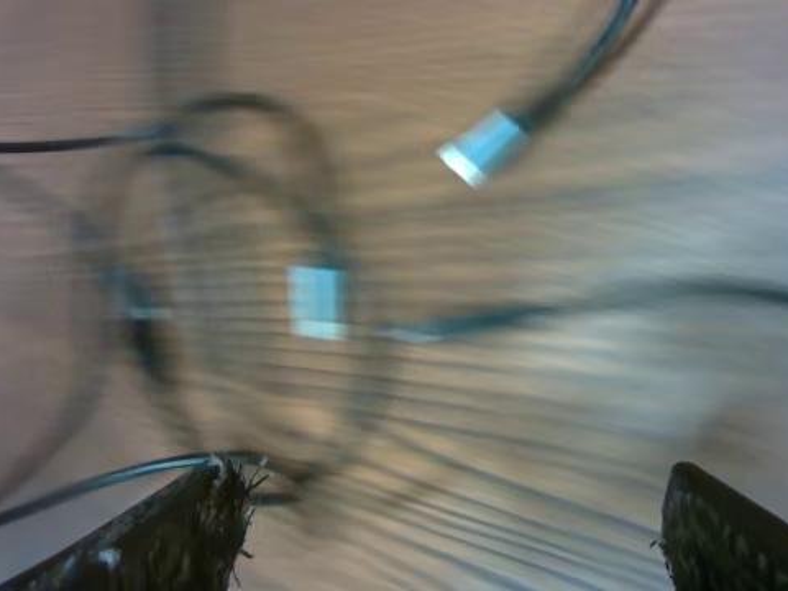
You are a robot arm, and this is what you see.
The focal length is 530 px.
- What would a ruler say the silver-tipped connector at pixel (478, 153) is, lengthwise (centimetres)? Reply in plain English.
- 2.7 centimeters.
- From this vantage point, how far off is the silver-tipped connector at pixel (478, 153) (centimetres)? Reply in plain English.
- Roughly 18.7 centimeters.
